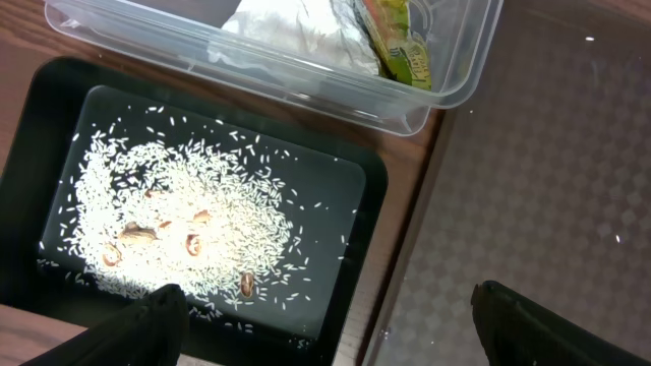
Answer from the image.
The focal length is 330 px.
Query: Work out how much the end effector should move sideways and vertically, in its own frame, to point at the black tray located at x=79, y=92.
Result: left by 20.6 cm, up by 2.1 cm
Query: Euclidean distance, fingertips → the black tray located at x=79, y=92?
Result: roughly 29.2 cm
